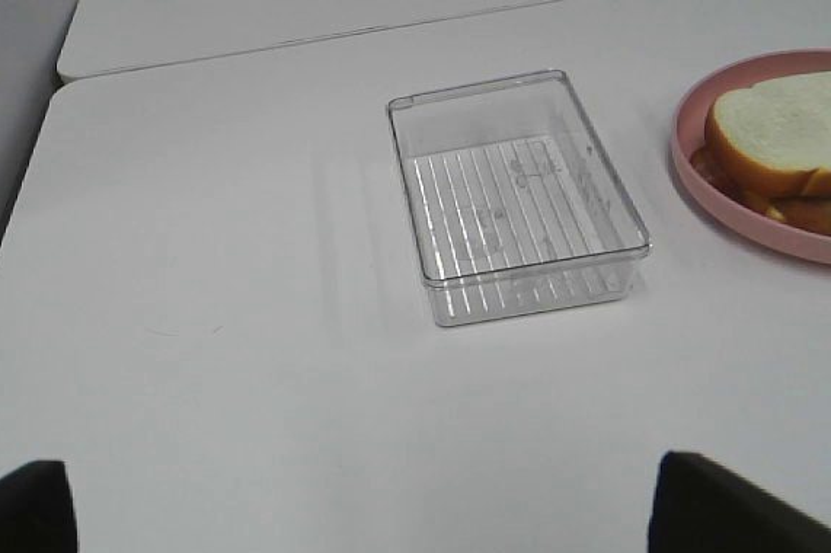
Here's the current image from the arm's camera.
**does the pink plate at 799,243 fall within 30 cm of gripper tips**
No.

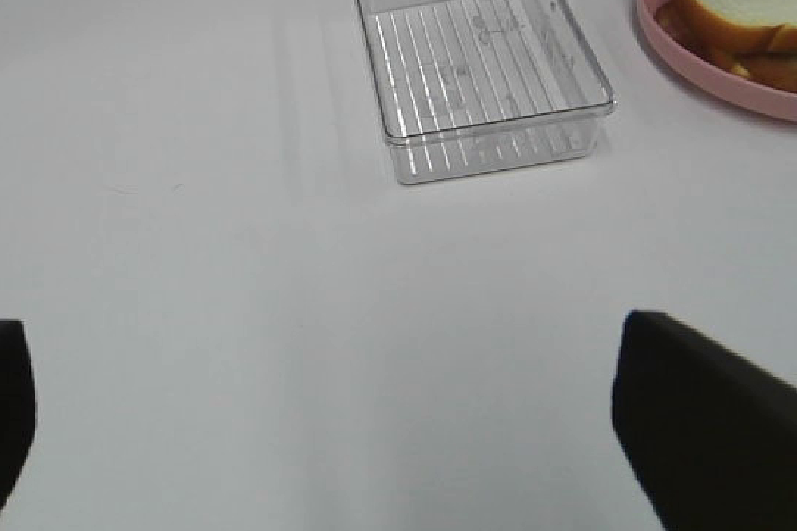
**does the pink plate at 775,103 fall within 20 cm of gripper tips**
No.

